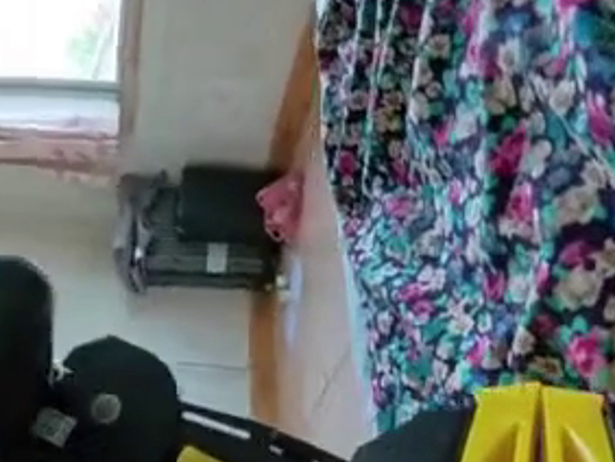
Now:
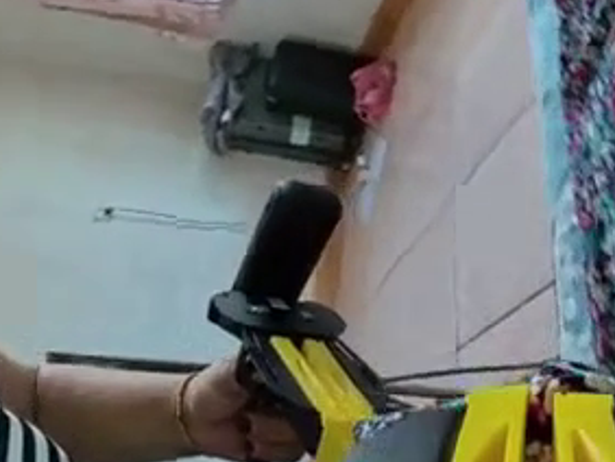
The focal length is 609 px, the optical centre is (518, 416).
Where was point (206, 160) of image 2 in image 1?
[124, 299]
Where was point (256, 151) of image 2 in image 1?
[174, 285]
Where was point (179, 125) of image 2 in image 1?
[94, 266]
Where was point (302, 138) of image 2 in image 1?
[218, 265]
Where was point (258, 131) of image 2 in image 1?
[174, 264]
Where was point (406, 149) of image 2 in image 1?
[322, 263]
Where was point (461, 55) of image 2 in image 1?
hidden
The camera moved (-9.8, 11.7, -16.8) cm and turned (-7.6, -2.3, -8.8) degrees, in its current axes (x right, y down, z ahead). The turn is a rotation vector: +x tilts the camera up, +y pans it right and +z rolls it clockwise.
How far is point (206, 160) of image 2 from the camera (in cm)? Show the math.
Match in image 1: (124, 299)
Lens distortion: too large to triangulate
Depth ≈ 285.6 cm
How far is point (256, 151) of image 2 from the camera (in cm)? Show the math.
Match in image 1: (174, 285)
Lens distortion: too large to triangulate
Depth ≈ 295.3 cm
